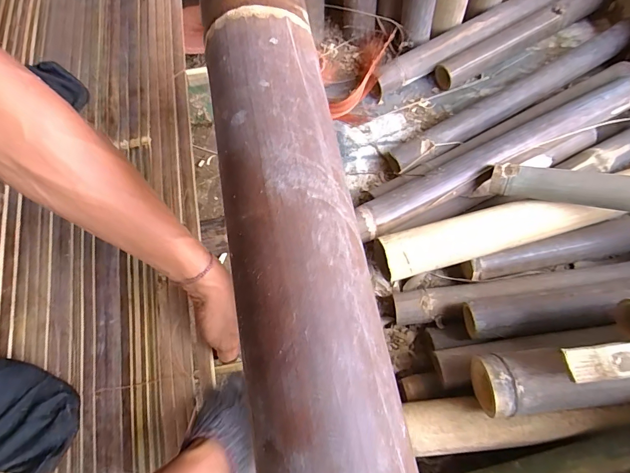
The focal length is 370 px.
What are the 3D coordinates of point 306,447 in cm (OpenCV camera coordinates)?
(-0.3, 7.9, 13.8)

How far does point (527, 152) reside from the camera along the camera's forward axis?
2.299 ft

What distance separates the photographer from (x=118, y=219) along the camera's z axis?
0.299 meters

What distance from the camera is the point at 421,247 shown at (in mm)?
602

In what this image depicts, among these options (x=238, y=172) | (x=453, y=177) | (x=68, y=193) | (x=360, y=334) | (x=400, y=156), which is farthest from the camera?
(x=400, y=156)

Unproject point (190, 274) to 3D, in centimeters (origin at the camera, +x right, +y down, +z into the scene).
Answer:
(-11.5, 3.5, 34.1)

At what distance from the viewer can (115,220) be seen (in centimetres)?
29.9

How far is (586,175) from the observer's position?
0.605m

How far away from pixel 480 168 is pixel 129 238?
60.5 centimetres

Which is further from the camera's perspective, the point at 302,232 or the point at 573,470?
the point at 573,470

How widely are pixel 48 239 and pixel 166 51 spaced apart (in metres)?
0.311

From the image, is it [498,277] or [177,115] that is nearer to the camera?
[177,115]

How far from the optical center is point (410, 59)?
83.7 centimetres

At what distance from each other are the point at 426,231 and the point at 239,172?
49.4cm

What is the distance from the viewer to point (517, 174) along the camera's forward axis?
63.9 centimetres

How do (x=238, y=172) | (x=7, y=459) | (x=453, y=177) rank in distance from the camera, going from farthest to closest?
1. (x=453, y=177)
2. (x=7, y=459)
3. (x=238, y=172)

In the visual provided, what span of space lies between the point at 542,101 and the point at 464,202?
29.8 centimetres

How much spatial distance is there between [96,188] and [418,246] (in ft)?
1.530

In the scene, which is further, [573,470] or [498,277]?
[498,277]

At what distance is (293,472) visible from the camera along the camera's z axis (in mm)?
137

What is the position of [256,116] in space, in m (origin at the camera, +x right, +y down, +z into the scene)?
(-0.029, -0.059, 0.184)

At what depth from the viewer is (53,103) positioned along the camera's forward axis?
25.5 cm

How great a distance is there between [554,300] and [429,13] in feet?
2.130
